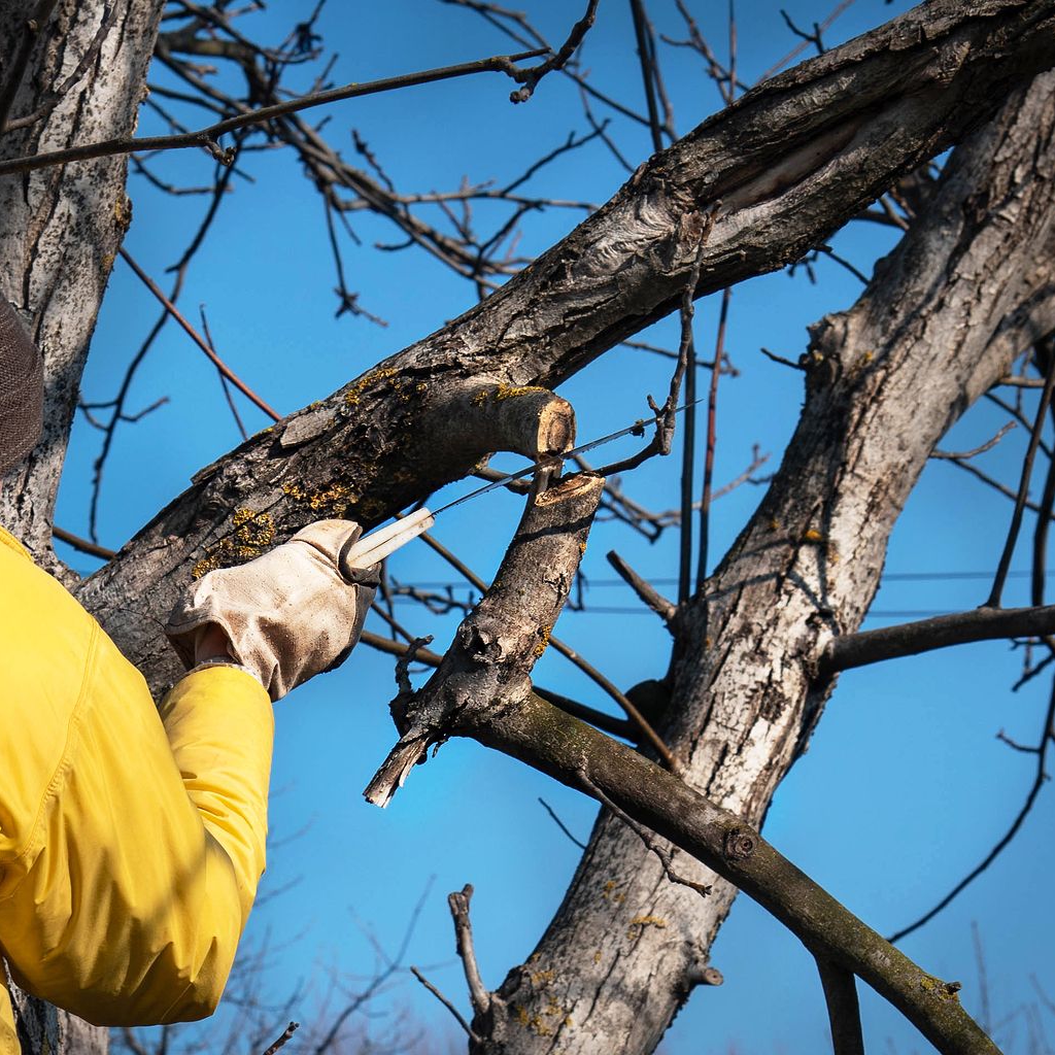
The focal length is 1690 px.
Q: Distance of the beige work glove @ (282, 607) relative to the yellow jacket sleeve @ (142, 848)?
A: 35cm
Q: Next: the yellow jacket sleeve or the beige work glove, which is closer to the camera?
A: The yellow jacket sleeve
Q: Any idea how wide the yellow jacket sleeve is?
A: 17cm
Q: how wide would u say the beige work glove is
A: 12cm
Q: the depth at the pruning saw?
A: 158cm
